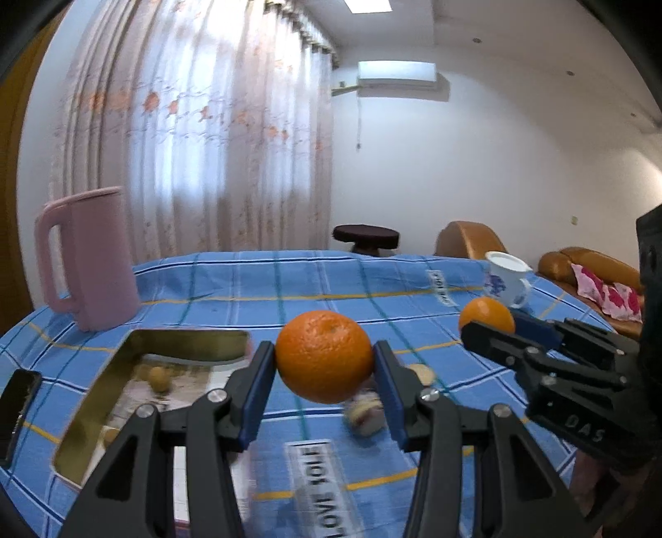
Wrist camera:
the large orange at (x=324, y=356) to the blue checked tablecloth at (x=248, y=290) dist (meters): 0.347
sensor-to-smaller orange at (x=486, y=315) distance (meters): 0.130
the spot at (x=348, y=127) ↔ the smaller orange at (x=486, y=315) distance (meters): 2.744
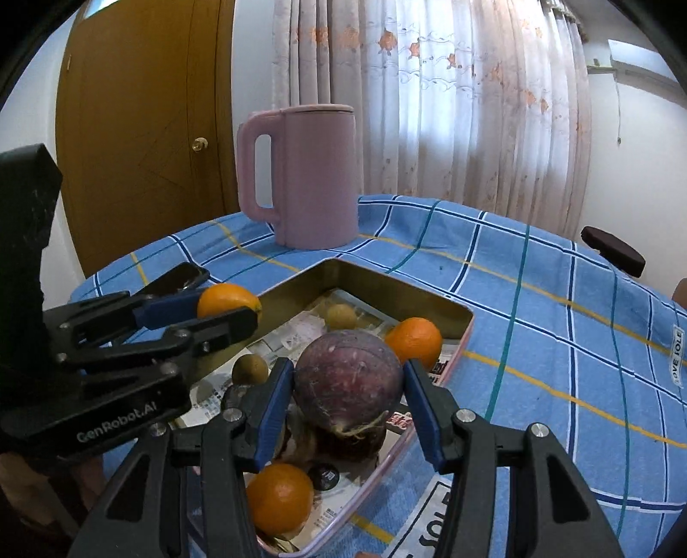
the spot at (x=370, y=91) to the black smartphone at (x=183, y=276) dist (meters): 0.971
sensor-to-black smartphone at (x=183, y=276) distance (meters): 0.309
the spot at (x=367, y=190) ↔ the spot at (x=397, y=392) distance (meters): 1.043
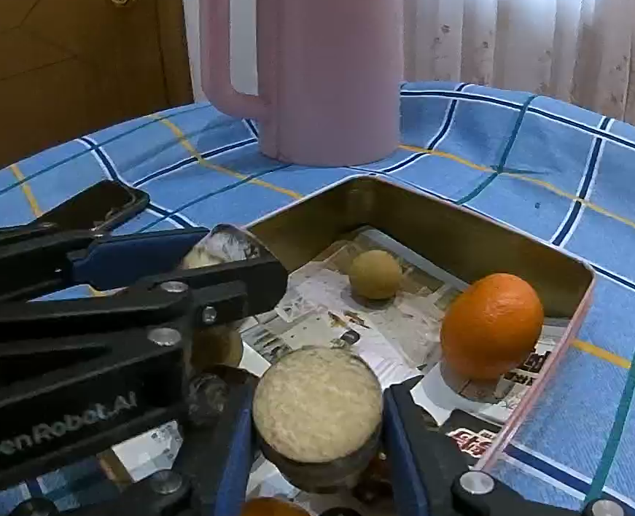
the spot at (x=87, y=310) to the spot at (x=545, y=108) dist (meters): 0.415
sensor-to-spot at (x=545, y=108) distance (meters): 0.368
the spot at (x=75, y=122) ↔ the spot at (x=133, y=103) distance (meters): 0.148
